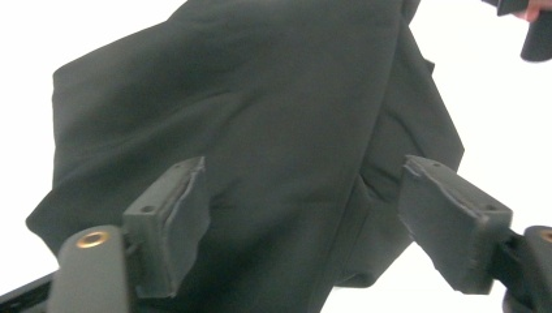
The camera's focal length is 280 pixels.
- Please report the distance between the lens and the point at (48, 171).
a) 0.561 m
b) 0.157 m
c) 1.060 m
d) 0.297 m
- b
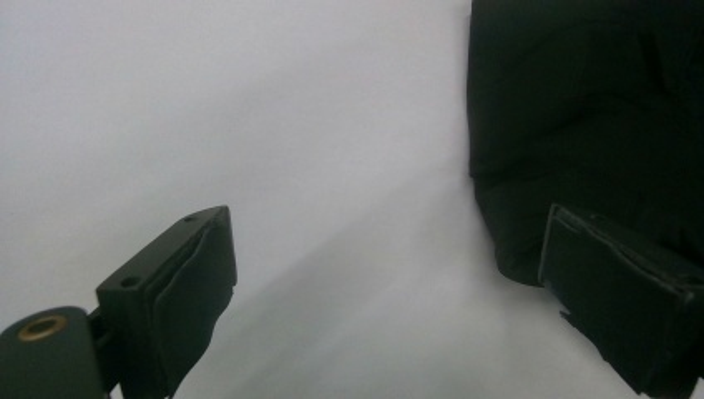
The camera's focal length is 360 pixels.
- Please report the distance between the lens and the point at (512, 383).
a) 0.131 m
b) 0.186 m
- a
